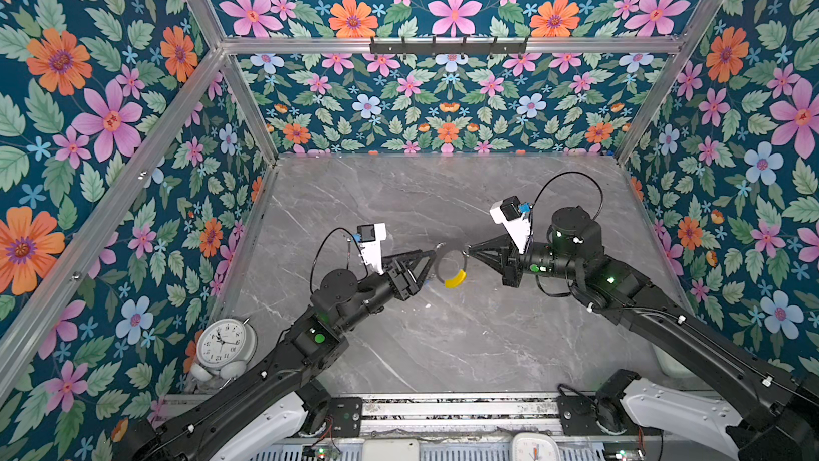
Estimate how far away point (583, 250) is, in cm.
55.0
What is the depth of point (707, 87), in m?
0.90
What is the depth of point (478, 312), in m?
0.90
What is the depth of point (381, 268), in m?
0.64
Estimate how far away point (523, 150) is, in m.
1.26
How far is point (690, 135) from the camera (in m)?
0.95
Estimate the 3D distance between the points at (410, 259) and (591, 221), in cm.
30.3
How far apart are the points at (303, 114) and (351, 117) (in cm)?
14.8
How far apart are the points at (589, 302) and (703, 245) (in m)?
0.59
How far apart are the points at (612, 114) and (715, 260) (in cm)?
50.0
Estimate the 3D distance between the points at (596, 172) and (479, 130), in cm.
40.2
